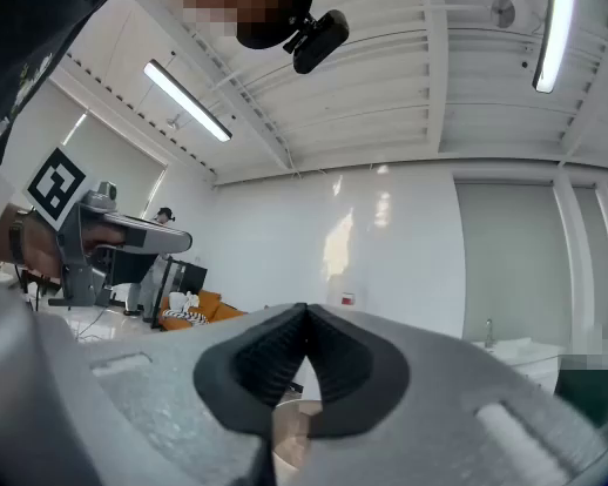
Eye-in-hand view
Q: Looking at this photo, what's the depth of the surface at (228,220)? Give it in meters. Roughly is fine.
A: 3.04
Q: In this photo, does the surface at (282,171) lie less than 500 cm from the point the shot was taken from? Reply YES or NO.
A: YES
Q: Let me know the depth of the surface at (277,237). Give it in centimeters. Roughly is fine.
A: 244
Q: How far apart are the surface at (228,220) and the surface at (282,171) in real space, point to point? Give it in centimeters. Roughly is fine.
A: 133
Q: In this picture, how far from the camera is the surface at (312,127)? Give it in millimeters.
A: 1865
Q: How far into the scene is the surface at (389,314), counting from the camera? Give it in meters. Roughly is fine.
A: 1.61
